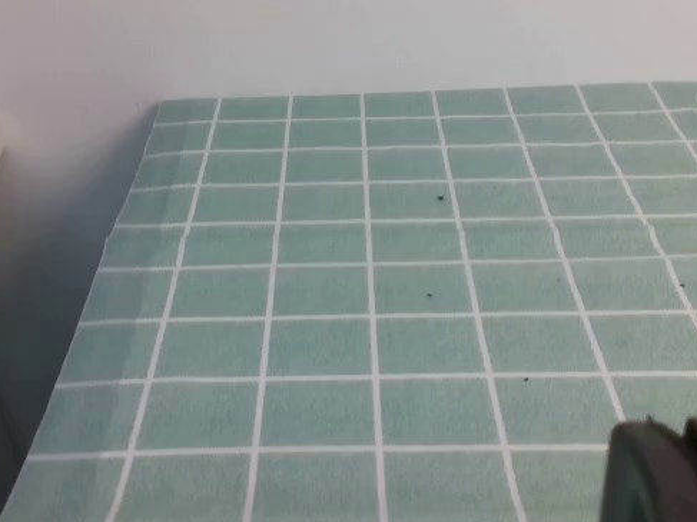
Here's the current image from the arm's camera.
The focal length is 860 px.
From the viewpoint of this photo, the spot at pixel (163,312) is 38.1 centimeters away.
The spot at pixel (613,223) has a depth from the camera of 42.4 centimeters.
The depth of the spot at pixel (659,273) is 39.4 centimeters.
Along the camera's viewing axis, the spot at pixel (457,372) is 34.7 centimeters out.
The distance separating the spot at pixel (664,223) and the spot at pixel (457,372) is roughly 14.6 centimeters.
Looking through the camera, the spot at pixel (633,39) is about 54.0 centimeters away.
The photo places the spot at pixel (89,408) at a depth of 33.7 centimeters.
